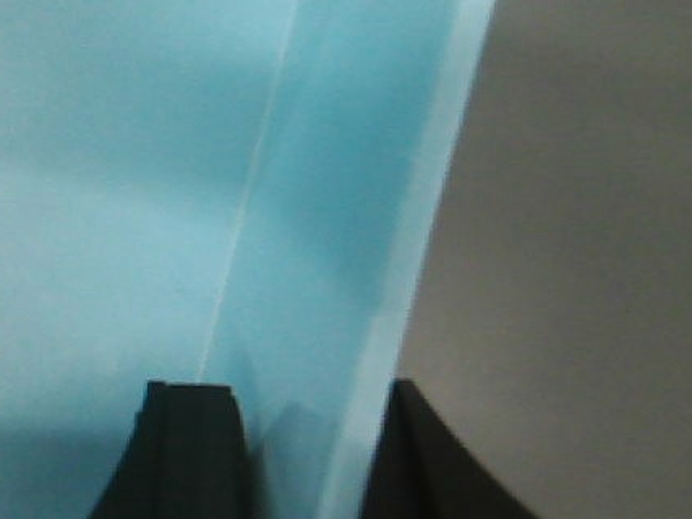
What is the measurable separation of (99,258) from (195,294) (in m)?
0.021

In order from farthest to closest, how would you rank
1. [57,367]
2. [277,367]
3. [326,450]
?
[57,367] > [277,367] > [326,450]

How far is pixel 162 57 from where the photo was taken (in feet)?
0.509

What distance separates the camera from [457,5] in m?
0.100

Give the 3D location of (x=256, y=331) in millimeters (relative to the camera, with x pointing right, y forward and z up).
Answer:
(-16, 141, -13)

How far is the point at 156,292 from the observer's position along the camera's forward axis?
0.525ft

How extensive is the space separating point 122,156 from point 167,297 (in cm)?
3.0

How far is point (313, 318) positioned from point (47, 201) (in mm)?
63

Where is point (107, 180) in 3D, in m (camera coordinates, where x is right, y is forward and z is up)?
(-0.045, 0.150, 0.015)

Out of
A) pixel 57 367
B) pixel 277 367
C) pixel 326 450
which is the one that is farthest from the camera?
pixel 57 367

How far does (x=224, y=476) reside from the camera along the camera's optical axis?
9.2 cm

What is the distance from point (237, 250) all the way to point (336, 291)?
2.37 inches

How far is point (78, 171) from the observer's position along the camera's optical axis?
14.8 centimetres

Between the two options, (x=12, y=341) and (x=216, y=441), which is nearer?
(x=216, y=441)

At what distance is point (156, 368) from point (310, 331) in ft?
0.187

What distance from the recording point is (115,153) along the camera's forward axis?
15.0 centimetres

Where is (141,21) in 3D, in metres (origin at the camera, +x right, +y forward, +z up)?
(-0.040, 0.154, 0.047)

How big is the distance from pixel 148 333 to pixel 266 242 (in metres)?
0.031

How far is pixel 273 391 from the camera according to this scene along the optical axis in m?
0.118

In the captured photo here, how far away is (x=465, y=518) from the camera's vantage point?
3.12 inches

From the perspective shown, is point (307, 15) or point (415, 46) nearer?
point (415, 46)

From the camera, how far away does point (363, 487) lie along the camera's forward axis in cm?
8.7

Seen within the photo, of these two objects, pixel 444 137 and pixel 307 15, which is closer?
pixel 444 137
